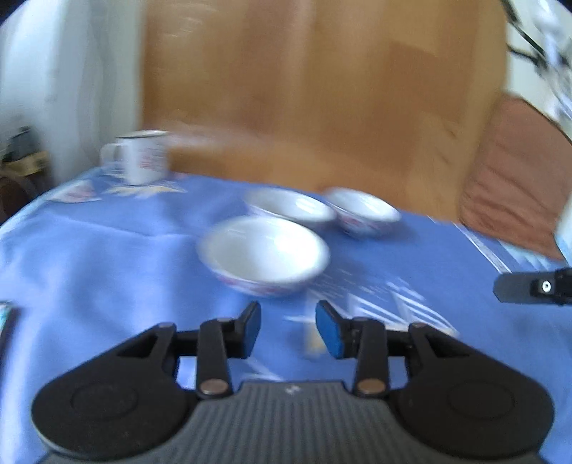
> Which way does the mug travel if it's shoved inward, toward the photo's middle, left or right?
Right.
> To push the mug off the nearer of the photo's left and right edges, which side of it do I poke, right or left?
Right.
